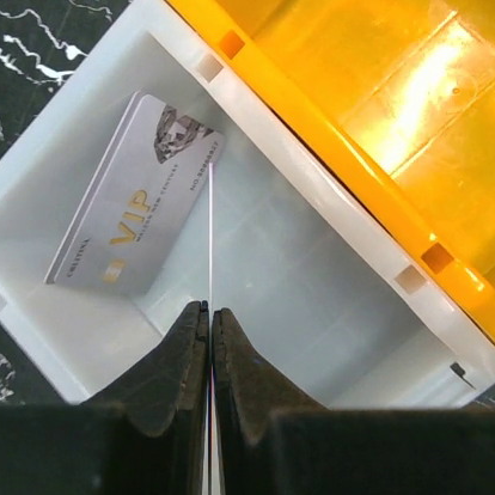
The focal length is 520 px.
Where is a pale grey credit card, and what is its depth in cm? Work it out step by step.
Location: (147, 182)
Opposite edges: (96, 288), (180, 115)
Size in pixels = sqrt((180 - 96)^2 + (288 - 115)^2) = 192 px
Actual size: about 8.3 cm
Distance from the camera = focal length * actual size / size in pixels = 520 * 8.3 / 192 = 22.5 cm
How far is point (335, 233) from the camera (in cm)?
22.9
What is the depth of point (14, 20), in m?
0.264
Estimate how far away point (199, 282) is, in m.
0.246
